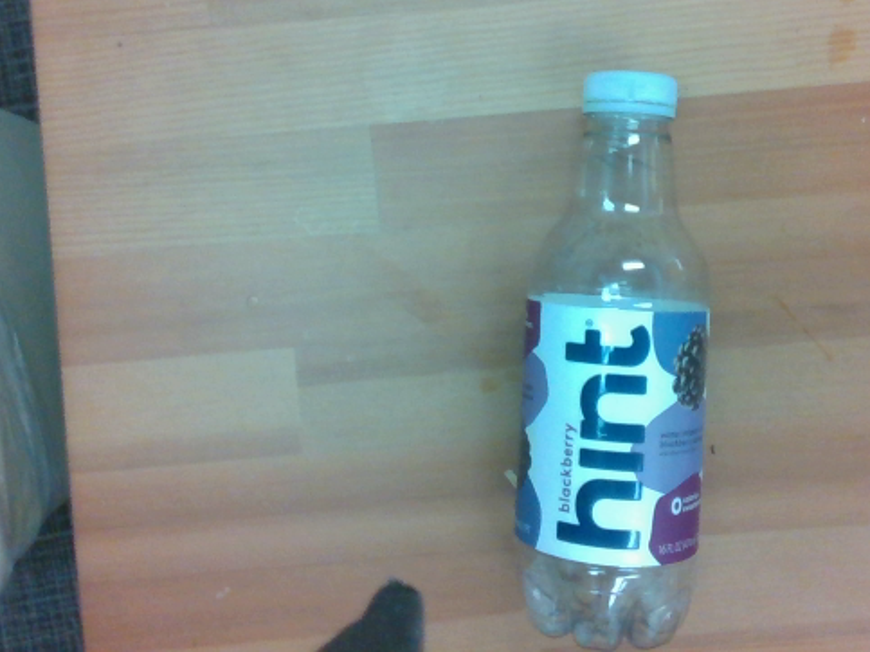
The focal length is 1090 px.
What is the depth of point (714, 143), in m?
0.417
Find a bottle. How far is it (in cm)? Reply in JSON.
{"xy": [618, 287], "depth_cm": 36.2}
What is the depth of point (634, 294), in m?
0.361
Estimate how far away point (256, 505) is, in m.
0.417
